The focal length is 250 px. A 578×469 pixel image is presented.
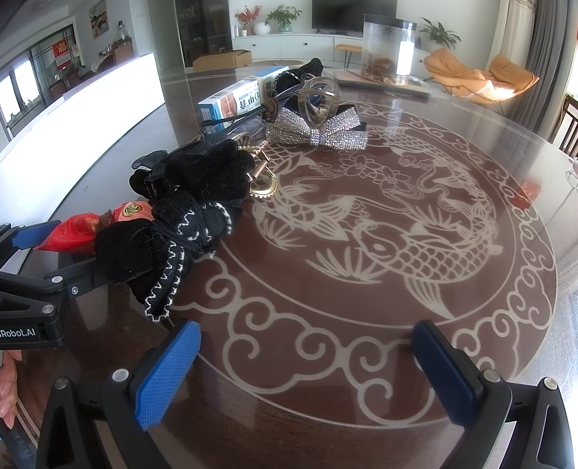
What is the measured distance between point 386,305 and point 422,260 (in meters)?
0.040

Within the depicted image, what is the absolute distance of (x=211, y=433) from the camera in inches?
3.21

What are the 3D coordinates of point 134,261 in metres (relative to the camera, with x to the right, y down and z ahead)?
(-0.075, 0.012, 0.103)

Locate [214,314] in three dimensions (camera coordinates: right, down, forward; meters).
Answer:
(-0.039, 0.041, 0.120)

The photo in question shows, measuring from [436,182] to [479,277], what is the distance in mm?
92

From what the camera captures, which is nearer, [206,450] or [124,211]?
[206,450]

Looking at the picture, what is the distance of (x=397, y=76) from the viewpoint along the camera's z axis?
31.2cm

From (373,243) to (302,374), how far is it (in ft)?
0.281

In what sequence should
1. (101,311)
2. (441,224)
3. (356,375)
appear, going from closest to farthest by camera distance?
(356,375), (101,311), (441,224)

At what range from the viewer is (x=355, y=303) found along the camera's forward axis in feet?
0.394

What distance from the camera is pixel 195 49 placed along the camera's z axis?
2.526m

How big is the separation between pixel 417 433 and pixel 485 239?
0.139 meters

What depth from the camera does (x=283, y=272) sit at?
0.134 meters

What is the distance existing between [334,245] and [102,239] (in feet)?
0.428

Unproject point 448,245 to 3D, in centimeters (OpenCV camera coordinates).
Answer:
(10.4, 0.6, 13.9)

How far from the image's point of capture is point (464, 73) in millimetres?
1122

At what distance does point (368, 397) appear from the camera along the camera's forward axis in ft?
0.294

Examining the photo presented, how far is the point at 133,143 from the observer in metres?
0.262

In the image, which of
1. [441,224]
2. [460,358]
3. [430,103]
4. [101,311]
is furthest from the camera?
[430,103]

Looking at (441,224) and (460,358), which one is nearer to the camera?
(460,358)

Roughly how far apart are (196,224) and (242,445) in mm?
107

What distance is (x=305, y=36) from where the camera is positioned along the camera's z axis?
2067mm

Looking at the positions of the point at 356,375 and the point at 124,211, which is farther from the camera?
the point at 124,211
